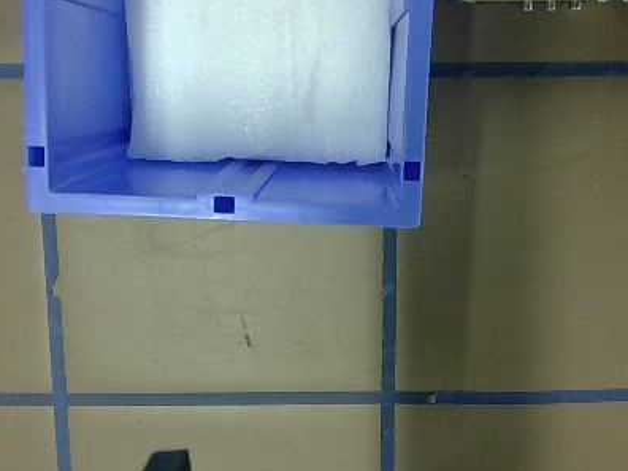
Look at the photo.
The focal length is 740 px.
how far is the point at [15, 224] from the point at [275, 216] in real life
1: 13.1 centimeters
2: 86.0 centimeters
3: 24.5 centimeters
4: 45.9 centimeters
3
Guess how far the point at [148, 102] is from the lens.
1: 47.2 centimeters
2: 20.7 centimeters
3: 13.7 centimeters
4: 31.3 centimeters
1
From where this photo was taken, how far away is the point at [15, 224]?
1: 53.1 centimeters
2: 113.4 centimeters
1
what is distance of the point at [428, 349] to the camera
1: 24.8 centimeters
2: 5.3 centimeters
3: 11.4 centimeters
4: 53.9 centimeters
4
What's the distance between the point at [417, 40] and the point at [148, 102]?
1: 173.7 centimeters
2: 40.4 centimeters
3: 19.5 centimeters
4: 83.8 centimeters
3
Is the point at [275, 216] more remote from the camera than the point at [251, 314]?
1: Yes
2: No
2
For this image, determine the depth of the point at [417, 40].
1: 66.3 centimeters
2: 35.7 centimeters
2
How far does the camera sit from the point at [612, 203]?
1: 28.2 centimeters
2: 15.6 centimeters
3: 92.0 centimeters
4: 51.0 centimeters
4
